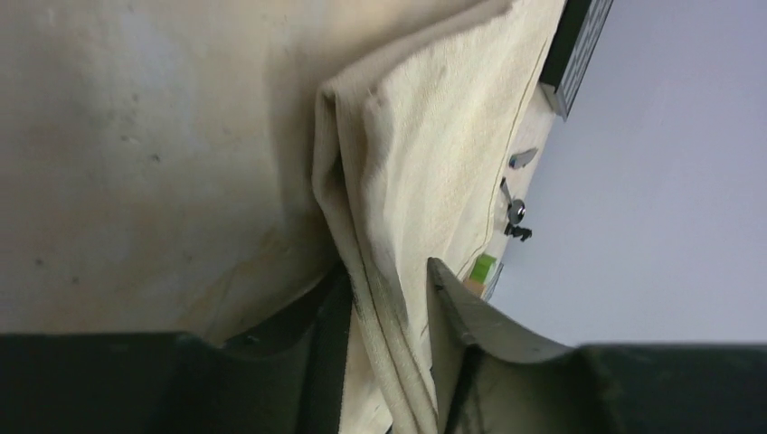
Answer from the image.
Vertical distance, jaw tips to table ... 17 mm
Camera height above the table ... 66 mm
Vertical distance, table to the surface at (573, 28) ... 15 mm
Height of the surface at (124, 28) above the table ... 0 mm
